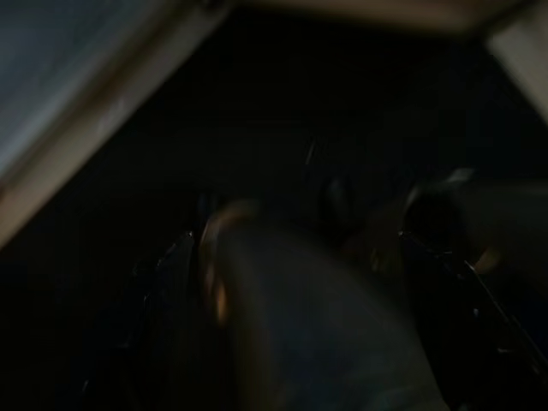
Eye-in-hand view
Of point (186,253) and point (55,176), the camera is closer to point (186,253).
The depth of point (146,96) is 595 millimeters.
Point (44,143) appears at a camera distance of 532 millimeters.
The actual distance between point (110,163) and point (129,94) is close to 120 millimeters.
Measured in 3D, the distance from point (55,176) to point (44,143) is 60 millimeters.
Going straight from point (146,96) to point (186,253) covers 569 millimeters.
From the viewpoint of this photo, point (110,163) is 587 millimeters away.
